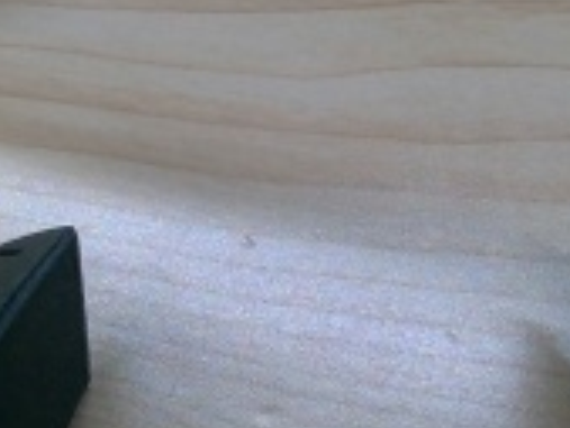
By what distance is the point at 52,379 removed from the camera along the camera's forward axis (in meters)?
0.080

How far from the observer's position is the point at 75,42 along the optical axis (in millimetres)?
135

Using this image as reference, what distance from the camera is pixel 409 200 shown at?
11.8 cm

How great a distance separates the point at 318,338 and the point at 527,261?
35mm

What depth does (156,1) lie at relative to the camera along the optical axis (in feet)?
0.459

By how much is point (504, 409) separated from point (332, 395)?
24mm

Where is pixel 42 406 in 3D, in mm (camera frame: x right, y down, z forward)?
(-26, 20, 77)

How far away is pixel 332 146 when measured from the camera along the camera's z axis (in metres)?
0.123

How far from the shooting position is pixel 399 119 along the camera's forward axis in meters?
0.126

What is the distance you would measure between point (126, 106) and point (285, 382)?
0.184ft

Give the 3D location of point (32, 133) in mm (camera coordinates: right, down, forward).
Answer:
(-43, -14, 124)

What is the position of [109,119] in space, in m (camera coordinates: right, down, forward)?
(-0.030, -0.016, 0.125)

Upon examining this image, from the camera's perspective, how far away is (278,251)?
11.3 centimetres

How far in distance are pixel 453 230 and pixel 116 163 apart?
0.055m

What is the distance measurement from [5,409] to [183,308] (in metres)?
0.042

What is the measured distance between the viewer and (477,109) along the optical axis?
0.128m

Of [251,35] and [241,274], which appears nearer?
[241,274]

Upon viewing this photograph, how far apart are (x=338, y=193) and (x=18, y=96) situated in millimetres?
58

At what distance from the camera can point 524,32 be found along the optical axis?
0.451 feet

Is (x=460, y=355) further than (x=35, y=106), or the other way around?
(x=35, y=106)

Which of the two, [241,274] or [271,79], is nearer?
[241,274]
